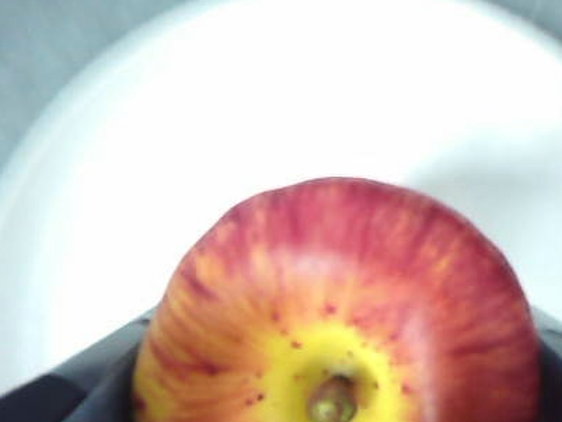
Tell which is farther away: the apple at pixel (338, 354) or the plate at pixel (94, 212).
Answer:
The plate.
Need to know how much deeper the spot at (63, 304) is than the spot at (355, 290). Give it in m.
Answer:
0.107m.
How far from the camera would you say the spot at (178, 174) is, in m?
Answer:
0.200m.
